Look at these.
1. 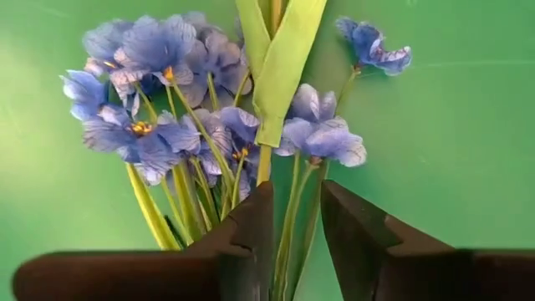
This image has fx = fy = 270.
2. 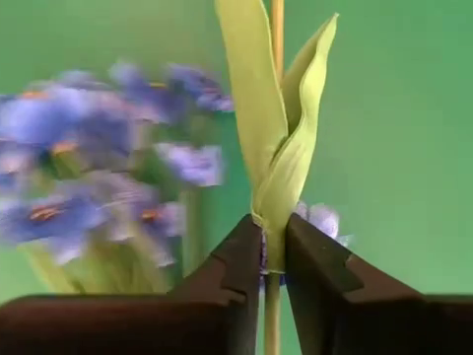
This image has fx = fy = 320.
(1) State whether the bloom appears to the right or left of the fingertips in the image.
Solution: left
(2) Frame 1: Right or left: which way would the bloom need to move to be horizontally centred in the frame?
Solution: left
